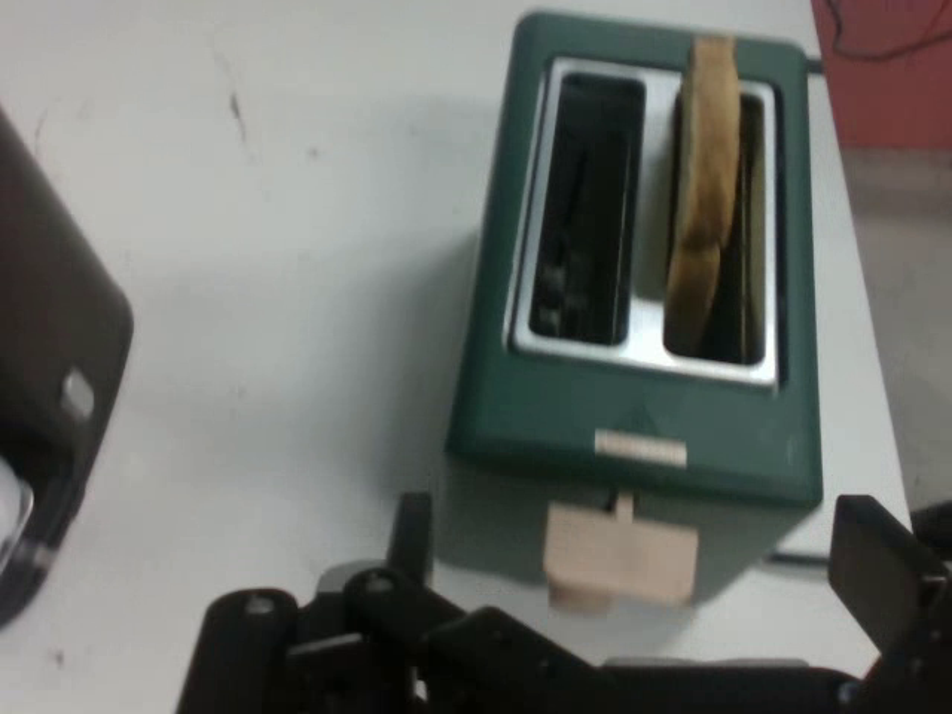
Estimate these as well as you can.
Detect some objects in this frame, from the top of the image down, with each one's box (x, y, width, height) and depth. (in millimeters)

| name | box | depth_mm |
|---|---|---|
| green toaster | [448, 13, 375, 548] | 311 |
| bread slice | [665, 37, 76, 319] | 299 |

